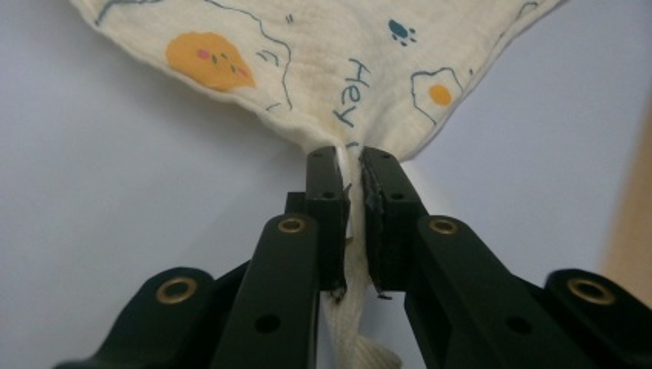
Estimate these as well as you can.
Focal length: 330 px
Give me the depth of the bunched cloth at pixel (346, 69). Reply in plain English.
Around 12.5 centimeters.

Which is nearer to the camera, would you say: the surface at (208, 312) or the surface at (631, 26)? Reply in plain English.
The surface at (208, 312) is closest.

Which of the surface at (495, 117) and the surface at (582, 60) is at the greater distance from the camera? Reply in plain English.
The surface at (582, 60), it's more distant.

I'd like the distance from the camera to the surface at (93, 225). Reply in plain English.
Around 10.5 centimeters.

